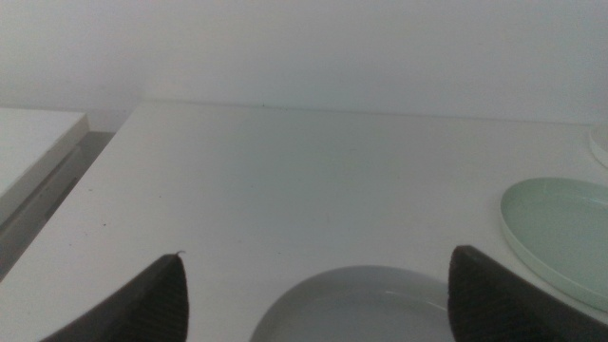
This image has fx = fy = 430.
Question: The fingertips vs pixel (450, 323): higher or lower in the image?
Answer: Higher

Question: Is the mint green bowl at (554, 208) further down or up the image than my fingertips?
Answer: Up

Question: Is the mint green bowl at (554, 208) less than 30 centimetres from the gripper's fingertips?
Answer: No

